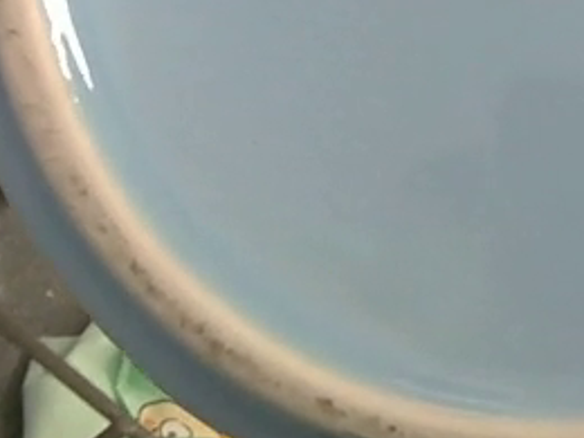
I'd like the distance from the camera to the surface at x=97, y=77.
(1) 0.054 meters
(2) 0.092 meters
(2) 0.092 meters
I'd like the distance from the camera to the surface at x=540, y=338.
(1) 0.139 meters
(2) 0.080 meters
(2) 0.080 meters
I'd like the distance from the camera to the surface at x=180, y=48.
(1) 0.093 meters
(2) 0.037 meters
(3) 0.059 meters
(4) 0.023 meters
(1) 0.093 meters
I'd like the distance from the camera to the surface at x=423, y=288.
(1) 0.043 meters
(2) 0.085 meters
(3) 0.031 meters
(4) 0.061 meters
(2) 0.085 meters
